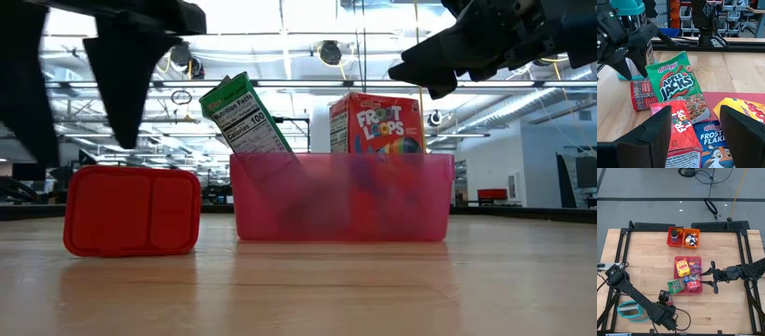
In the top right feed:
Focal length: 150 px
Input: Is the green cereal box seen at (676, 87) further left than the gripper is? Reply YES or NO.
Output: YES
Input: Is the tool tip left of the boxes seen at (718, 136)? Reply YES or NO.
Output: YES
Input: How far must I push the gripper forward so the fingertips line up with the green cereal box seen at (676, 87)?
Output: 0.138m
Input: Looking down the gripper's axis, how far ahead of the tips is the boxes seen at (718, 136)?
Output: 0.103m
